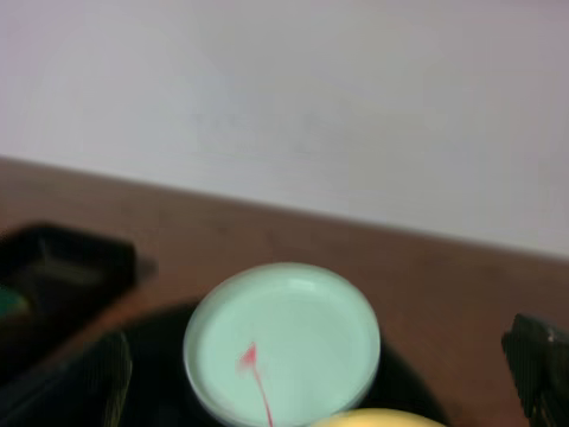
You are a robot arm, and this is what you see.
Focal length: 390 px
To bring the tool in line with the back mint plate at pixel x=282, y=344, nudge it left.
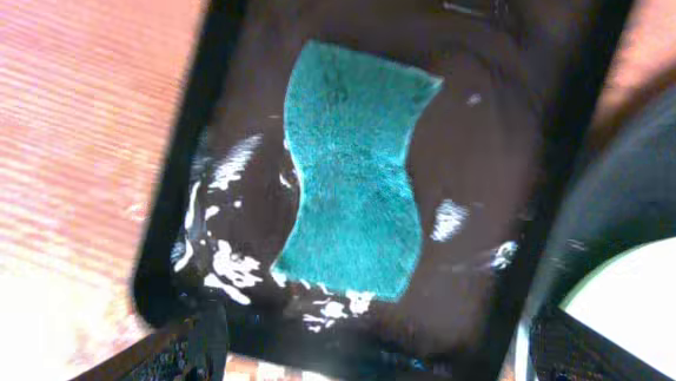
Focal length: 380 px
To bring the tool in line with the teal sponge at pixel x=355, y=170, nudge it left.
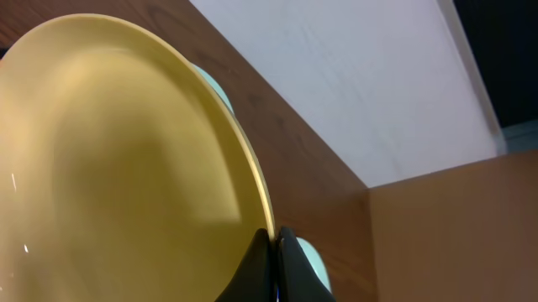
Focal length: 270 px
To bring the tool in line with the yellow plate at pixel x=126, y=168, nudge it left.
